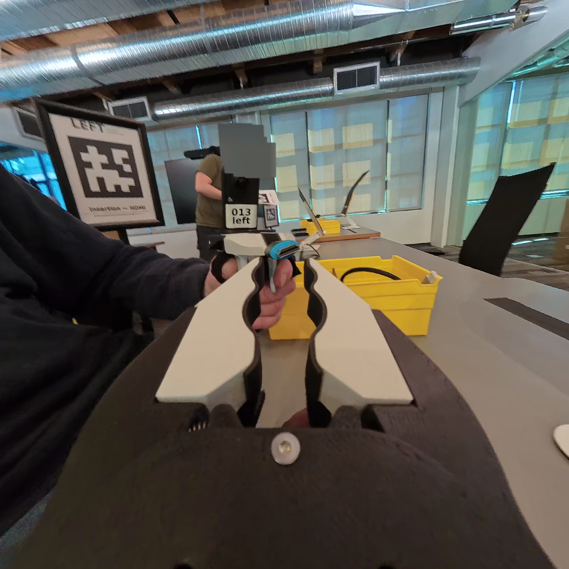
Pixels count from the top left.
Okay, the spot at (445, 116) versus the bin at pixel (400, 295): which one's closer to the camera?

bin at pixel (400, 295)

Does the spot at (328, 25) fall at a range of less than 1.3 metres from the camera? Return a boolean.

false

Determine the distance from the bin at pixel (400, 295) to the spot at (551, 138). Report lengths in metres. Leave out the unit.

6.12

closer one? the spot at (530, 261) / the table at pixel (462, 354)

table at pixel (462, 354)

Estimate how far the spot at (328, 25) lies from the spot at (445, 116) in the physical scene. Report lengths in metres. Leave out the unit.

2.93

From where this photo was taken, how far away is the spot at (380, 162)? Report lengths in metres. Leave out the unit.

4.67

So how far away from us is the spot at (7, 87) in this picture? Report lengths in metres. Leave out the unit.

2.99

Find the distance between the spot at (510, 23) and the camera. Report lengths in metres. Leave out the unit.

2.74

